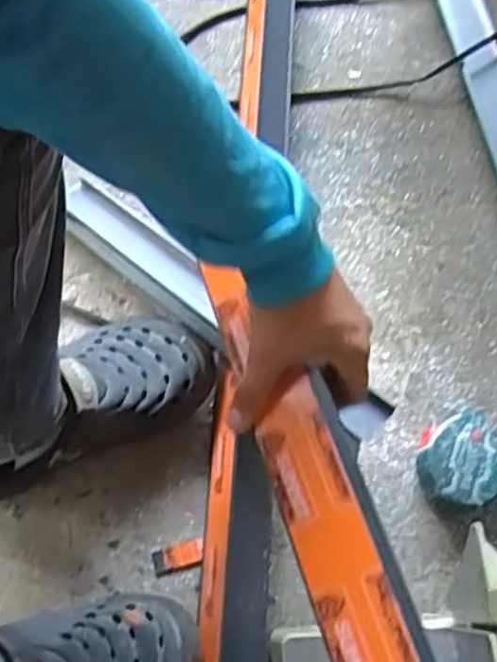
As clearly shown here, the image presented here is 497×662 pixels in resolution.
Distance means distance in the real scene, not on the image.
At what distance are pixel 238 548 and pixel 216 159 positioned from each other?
0.417 metres

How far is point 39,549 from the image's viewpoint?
2.215 feet

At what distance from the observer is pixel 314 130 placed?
84.7 cm

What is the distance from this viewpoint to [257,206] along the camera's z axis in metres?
0.411

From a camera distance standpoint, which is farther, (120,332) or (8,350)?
(120,332)

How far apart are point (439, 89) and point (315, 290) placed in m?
0.536

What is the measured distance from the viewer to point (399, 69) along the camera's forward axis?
2.901 ft

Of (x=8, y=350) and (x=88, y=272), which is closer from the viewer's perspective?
(x=8, y=350)

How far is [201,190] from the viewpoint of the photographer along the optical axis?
390 millimetres

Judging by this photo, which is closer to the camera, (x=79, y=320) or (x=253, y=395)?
(x=253, y=395)

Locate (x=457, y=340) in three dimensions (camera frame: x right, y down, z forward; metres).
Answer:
(0.217, 0.009, 0.760)

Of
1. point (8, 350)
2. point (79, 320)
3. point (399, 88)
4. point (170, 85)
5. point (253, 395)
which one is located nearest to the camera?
point (170, 85)

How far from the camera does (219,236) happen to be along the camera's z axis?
0.422 m

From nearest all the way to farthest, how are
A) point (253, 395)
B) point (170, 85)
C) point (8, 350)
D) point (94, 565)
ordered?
point (170, 85), point (253, 395), point (8, 350), point (94, 565)

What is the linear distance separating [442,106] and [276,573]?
574 mm

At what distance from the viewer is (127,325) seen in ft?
2.303

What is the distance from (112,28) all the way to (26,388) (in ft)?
1.070

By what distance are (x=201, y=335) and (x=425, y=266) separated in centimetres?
26.5

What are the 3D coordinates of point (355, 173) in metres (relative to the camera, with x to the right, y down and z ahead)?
(0.125, -0.187, 0.839)

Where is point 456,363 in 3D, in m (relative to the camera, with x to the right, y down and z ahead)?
(0.213, 0.032, 0.752)

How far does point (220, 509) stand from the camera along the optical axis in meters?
0.661

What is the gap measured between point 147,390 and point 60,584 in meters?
0.195

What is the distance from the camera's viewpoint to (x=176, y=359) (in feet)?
2.247
